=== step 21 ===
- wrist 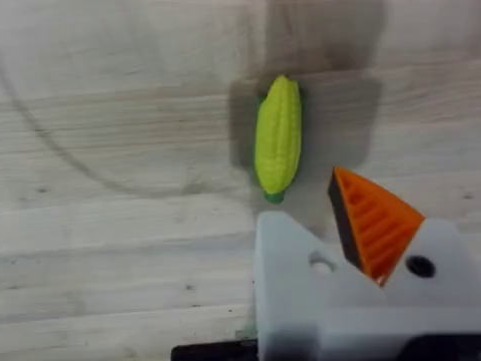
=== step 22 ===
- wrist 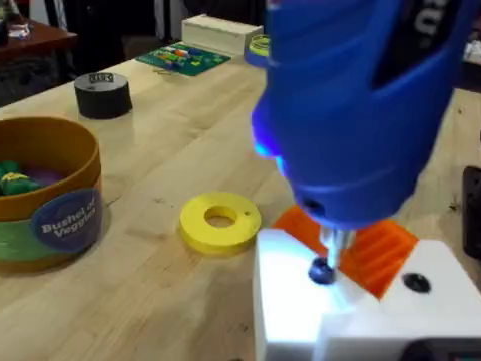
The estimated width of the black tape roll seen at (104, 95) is 8.0cm.
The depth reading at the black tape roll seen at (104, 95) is 57.0cm.
